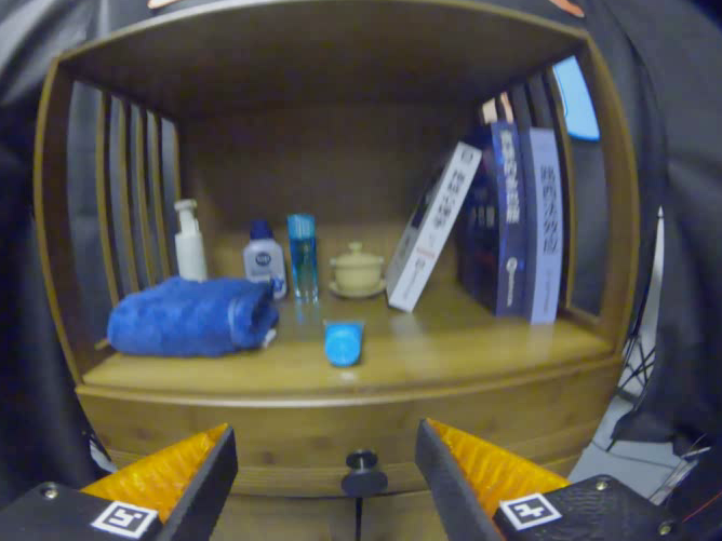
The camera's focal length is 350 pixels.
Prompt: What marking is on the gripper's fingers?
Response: Each finger has a square black-and-white marker on it.

Prompt: Straight-line distance, the wooden cabinet at pixel (168, 411) to the small white bottle at pixel (265, 258)? Use centimetres. Reply in plain English.
Response: I get 31.4 cm.

Prompt: Pick the nearer of the surface at (309, 272) and the surface at (115, 131). Reply in plain English.
Response: the surface at (115, 131)

Prompt: Which is farther away in this picture, the spot at pixel (459, 347) or the wooden cabinet at pixel (168, 411)? Reply in plain English.
Response: That would be the spot at pixel (459, 347).

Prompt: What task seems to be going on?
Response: Tidying or picking items on a shelf

Prompt: What's the camera depth reading for the small white bottle at pixel (265, 258)? Use centimetres. Reply in plain English.
Response: About 51.5 cm.

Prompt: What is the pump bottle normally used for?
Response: It is used to dispense a liquid, such as soap or lotion, by pressing the top.

